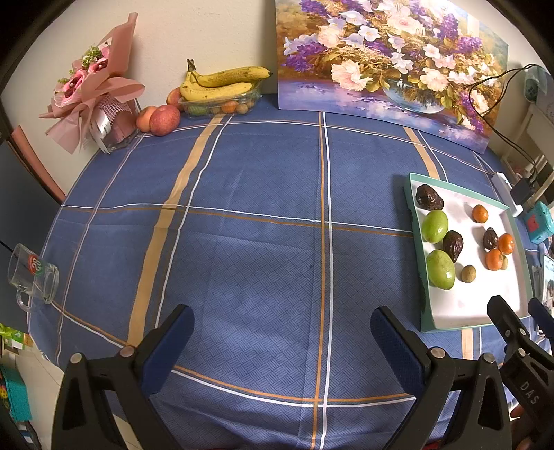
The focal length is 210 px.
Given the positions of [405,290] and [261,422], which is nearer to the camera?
[261,422]

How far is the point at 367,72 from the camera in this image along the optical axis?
304 mm

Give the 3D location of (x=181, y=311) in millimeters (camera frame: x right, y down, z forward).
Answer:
(-48, 33, 91)

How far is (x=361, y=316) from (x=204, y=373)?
0.593 ft

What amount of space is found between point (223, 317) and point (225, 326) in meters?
0.01

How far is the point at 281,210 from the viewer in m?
0.28

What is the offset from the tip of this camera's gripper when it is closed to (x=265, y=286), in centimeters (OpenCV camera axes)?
(-1.6, 1.3, 10.0)

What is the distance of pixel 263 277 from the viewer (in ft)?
0.77

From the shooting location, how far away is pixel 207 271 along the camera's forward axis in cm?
24.0

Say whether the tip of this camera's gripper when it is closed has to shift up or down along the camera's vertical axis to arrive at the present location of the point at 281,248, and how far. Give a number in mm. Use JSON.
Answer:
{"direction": "up", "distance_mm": 28}

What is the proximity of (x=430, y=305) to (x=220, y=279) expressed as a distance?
0.24m

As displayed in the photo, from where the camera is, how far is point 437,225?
0.22 metres

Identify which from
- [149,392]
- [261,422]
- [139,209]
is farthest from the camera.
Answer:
[139,209]

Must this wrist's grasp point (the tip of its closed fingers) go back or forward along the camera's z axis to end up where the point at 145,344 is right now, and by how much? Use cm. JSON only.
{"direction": "back", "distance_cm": 6.5}

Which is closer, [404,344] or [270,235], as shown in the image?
[404,344]

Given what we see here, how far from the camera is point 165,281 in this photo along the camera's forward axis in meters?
0.23

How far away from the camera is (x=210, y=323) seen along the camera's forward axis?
21.2cm

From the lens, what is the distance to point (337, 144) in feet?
1.10

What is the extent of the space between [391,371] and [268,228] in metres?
0.23

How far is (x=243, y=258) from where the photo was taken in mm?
247

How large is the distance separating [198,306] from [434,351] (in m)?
0.22

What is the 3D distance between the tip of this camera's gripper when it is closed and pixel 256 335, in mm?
100

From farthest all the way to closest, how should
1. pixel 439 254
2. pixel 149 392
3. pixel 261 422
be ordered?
pixel 439 254 > pixel 261 422 > pixel 149 392

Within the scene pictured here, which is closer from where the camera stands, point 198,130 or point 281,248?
point 281,248

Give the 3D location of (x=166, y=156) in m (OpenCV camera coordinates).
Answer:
(-0.221, -0.167, 0.347)

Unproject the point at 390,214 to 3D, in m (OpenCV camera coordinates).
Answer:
(0.155, -0.040, 0.269)

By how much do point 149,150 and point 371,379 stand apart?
548mm
